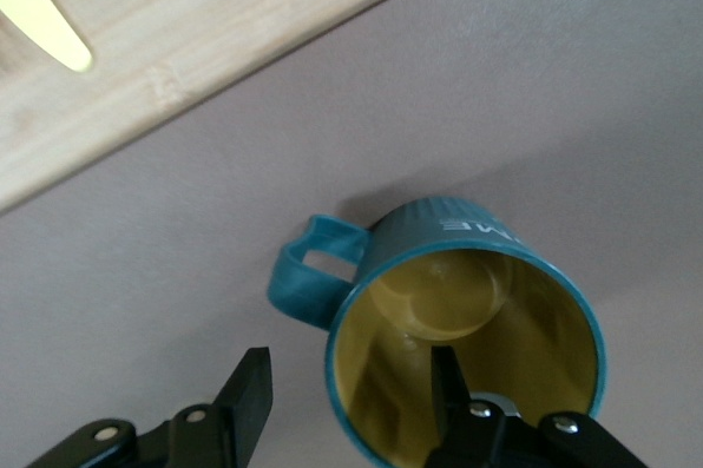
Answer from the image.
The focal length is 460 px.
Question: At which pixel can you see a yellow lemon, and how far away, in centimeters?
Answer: I don't see a yellow lemon.

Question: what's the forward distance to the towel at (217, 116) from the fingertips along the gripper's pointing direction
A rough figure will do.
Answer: I don't see any towel in this image.

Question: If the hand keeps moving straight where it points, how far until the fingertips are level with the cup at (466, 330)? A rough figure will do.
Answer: Still 5 centimeters.

